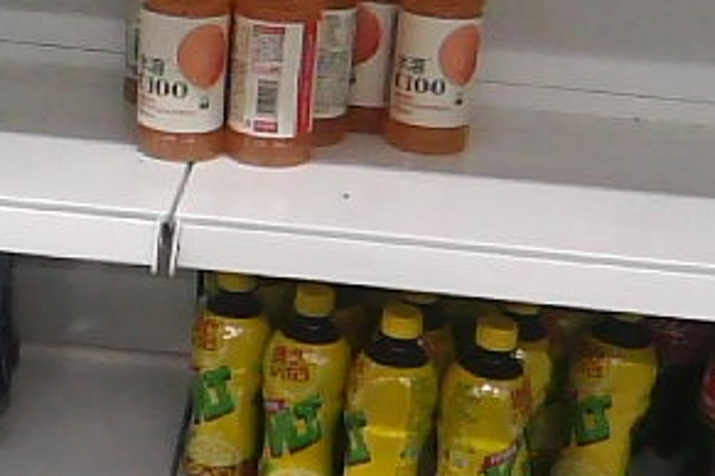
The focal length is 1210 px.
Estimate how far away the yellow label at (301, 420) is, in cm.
92.7
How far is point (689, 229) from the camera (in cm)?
82.1
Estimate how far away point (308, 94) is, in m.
0.866
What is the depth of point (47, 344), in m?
1.228
